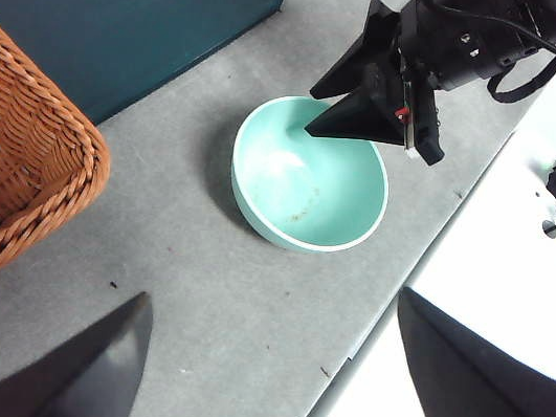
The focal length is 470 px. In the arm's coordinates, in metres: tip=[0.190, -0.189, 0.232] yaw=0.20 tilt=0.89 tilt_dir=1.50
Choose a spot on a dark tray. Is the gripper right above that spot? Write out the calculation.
Dark tray: pixel (113, 11)
Going straight down, the gripper lands at: (176, 389)
Offset right in the picture ≈ -0.080 m
Offset up in the picture ≈ 0.281 m
Picture right, in the arm's axes = (cos(yaw), sin(yaw)) = (cos(0.20), sin(0.20)) = (0.980, 0.199)
Picture up, in the arm's axes = (-sin(yaw), cos(yaw)) = (-0.199, 0.980)
Move = offset right × picture right + offset up × picture up = -0.080 × (0.980, 0.199) + 0.281 × (-0.199, 0.980) = (-0.134, 0.259) m
New position = tip + move = (0.190, -0.189) + (-0.134, 0.259) = (0.056, 0.070) m
Length of the move = √((-0.134)² + 0.259²) = 0.292 m
Lined up (within 0.02 m)? 0.292 ≥ 0.02, so no
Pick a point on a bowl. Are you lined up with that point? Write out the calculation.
Bowl: pixel (311, 183)
Going straight down, the gripper lands at: (176, 389)
Offset right in the picture ≈ 0.096 m
Offset up in the picture ≈ 0.160 m
Picture right, in the arm's axes = (cos(yaw), sin(yaw)) = (cos(0.20), sin(0.20)) = (0.980, 0.199)
Picture up, in the arm's axes = (-sin(yaw), cos(yaw)) = (-0.199, 0.980)
Move = offset right × picture right + offset up × picture up = 0.096 × (0.980, 0.199) + 0.160 × (-0.199, 0.980) = (0.062, 0.176) m
New position = tip + move = (0.190, -0.189) + (0.062, 0.176) = (0.252, -0.013) m
Length of the move = √(0.062² + 0.176²) = 0.187 m
Lined up (within 0.02 m)? 0.187 ≥ 0.02, so no
